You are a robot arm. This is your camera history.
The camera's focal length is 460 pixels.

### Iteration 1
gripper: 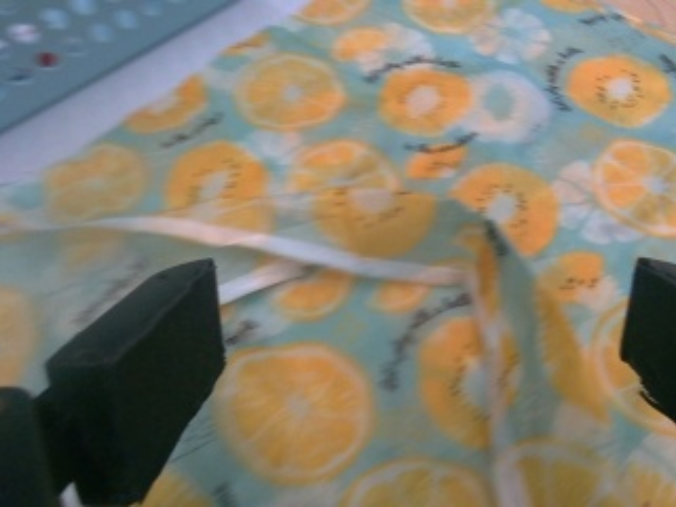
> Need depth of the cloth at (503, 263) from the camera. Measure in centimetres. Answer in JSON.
{"result_cm": 17.5}
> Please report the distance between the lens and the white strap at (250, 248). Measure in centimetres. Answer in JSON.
{"result_cm": 18.8}
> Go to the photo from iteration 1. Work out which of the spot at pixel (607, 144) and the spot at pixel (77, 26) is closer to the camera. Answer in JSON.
{"result": "spot at pixel (607, 144)"}

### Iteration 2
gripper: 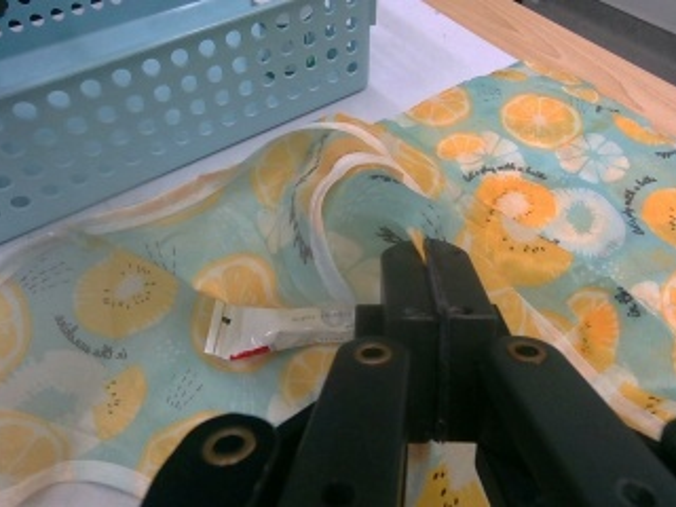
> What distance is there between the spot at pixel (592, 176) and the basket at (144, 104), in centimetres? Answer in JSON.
{"result_cm": 25.2}
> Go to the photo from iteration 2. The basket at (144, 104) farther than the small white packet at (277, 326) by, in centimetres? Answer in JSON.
{"result_cm": 3.8}
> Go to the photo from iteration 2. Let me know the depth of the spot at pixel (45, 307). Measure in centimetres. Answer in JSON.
{"result_cm": 24.0}
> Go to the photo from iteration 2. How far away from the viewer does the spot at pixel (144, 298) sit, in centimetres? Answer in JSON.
{"result_cm": 23.8}
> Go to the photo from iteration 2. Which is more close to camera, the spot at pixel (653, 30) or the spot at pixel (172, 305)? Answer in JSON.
{"result": "spot at pixel (172, 305)"}
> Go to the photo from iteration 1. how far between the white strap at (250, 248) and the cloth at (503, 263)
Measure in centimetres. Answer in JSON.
{"result_cm": 10.1}
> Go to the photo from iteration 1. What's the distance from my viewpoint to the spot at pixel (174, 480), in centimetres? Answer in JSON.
{"result_cm": 15.0}
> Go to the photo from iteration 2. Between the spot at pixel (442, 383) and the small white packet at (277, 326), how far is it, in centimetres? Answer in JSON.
{"result_cm": 13.8}
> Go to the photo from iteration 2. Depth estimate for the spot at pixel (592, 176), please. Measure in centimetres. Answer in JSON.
{"result_cm": 25.7}
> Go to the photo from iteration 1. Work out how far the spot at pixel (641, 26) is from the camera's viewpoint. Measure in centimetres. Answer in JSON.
{"result_cm": 22.5}
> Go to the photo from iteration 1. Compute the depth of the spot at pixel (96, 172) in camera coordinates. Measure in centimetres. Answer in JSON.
{"result_cm": 22.6}
